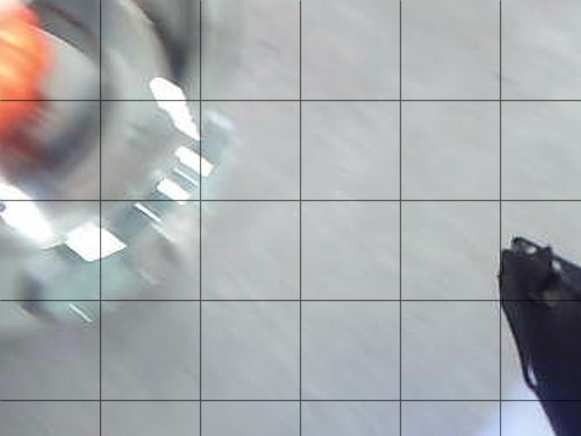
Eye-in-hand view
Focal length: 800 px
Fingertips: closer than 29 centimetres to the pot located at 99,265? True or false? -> True
